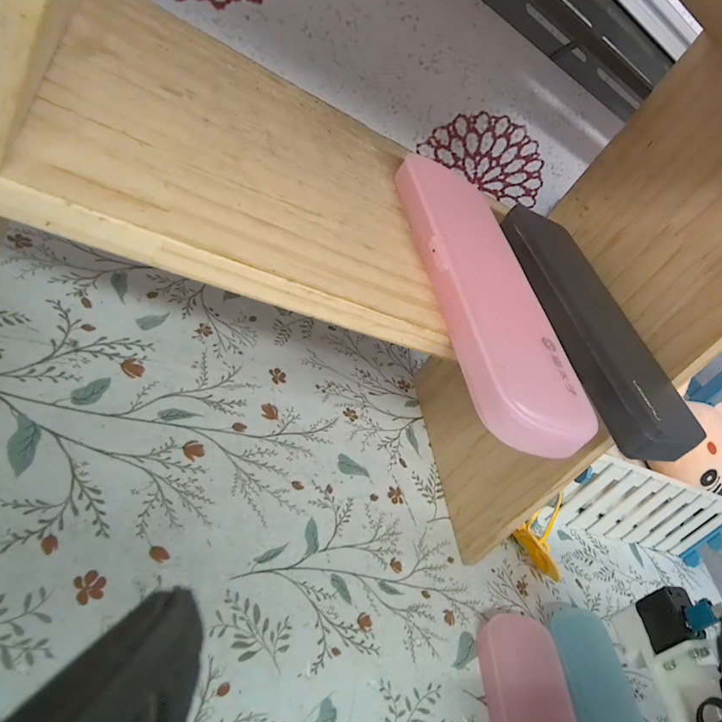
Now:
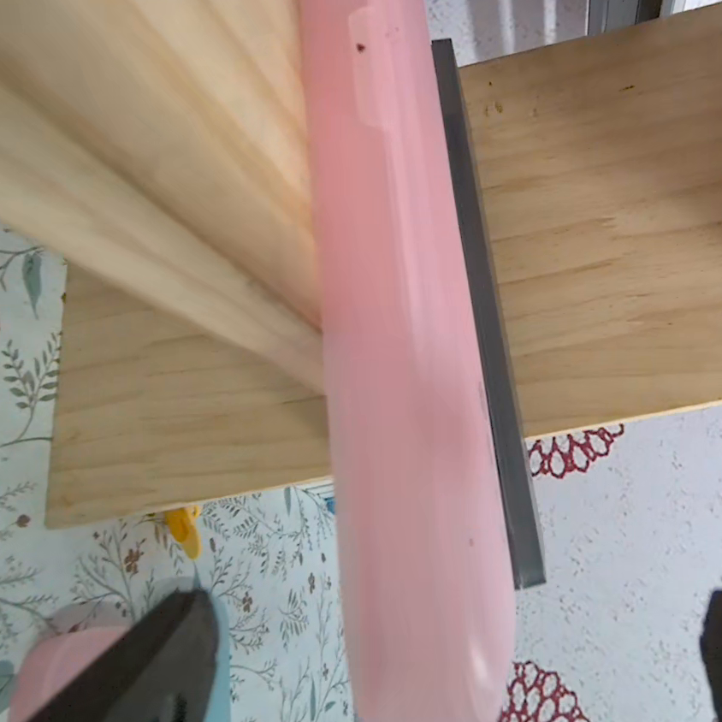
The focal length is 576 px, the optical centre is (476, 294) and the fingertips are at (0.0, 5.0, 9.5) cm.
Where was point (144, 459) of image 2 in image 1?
[492, 505]
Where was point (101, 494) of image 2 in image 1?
[480, 534]
